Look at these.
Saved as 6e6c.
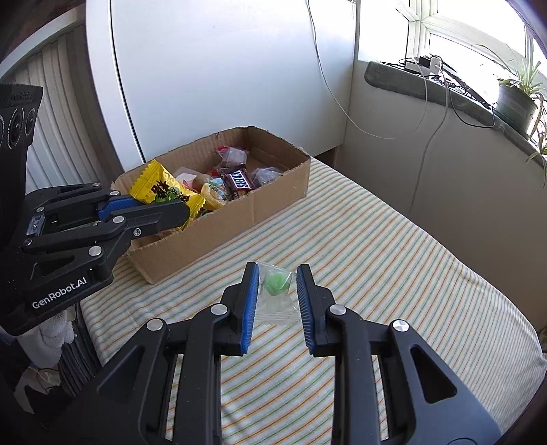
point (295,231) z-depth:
26.1 centimeters
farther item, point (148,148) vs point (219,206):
Point (148,148)
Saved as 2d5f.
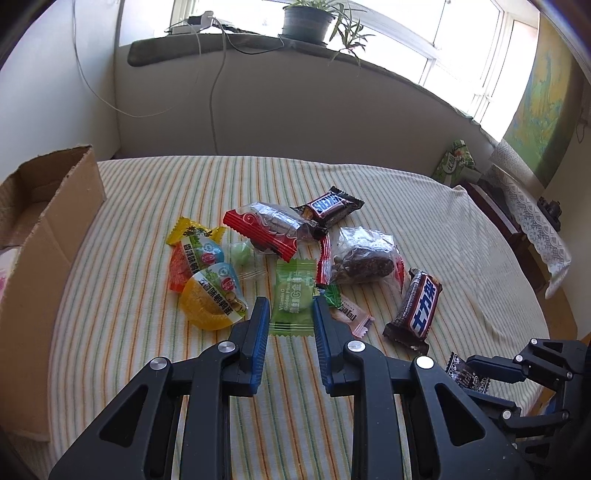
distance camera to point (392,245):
17.5 centimeters
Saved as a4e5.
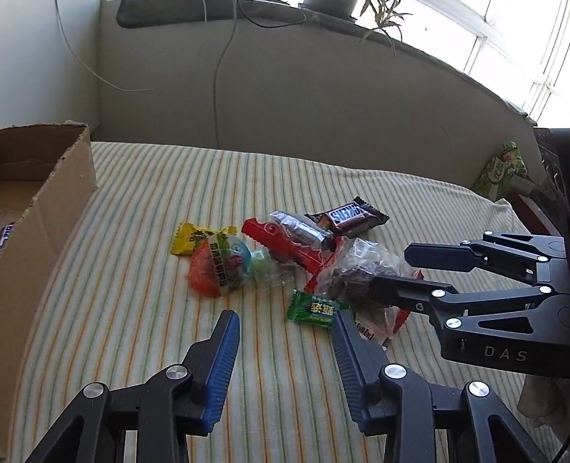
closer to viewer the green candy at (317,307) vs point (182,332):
Point (182,332)
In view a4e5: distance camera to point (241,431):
12.1 centimeters
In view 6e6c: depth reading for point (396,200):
60.7 centimeters
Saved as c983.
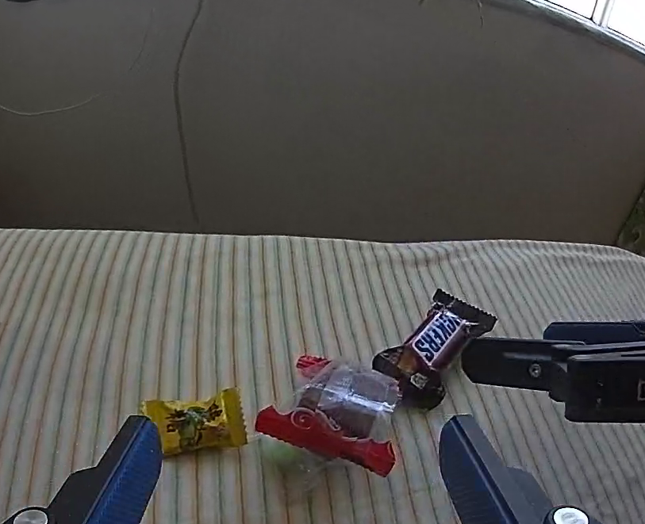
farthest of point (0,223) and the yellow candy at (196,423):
Point (0,223)
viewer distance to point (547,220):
84.4 centimeters
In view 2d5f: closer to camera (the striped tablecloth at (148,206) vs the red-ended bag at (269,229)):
The red-ended bag
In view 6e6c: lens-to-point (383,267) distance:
22.0 centimeters
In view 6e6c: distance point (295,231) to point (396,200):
51.1 centimeters
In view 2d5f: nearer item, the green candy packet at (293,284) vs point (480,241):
The green candy packet at (293,284)
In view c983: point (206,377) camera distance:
23.0 centimeters
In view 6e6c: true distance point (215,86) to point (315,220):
29.1 centimeters
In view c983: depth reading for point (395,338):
27.6 centimeters
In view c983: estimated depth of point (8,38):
47.6 centimeters
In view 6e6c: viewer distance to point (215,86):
31.6 centimeters
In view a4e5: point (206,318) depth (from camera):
16.8 centimeters
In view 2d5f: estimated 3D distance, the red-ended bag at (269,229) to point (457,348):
18.9 centimeters
